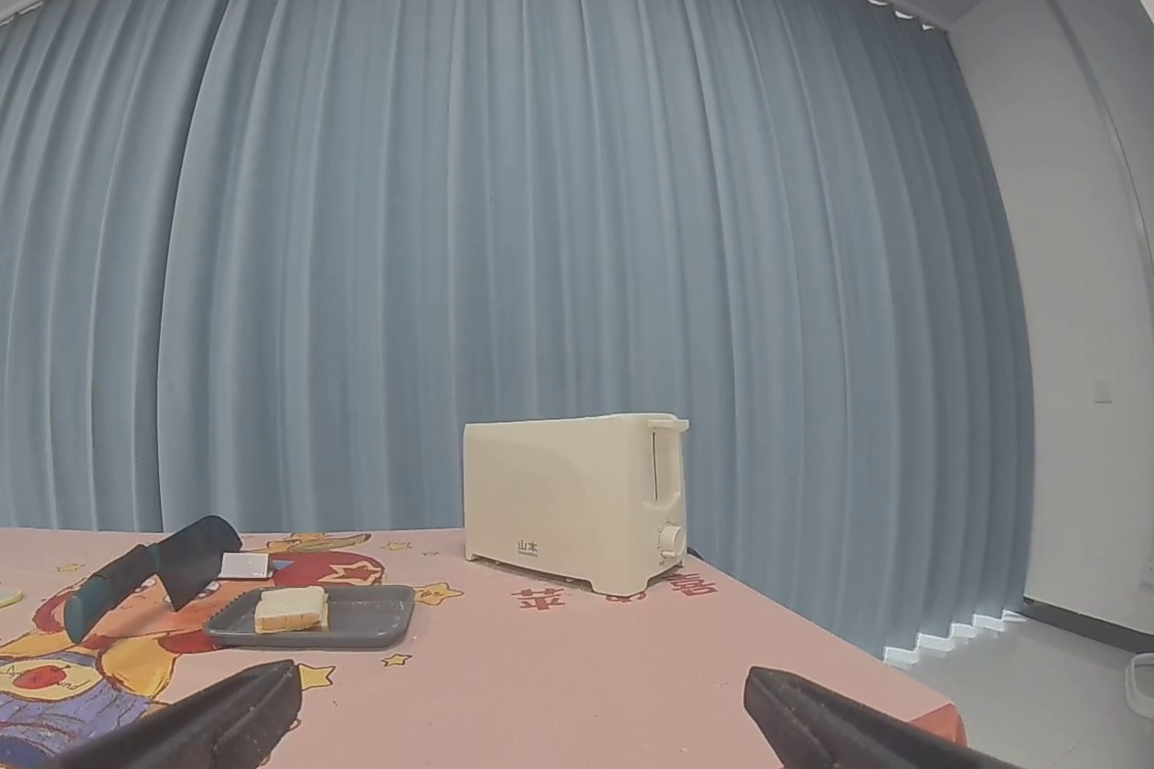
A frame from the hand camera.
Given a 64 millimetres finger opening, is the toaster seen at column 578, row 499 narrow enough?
no
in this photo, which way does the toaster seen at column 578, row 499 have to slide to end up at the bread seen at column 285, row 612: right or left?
left
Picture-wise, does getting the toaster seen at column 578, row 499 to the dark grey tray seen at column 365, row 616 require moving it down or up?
down
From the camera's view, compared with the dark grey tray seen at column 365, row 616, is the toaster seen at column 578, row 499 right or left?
right
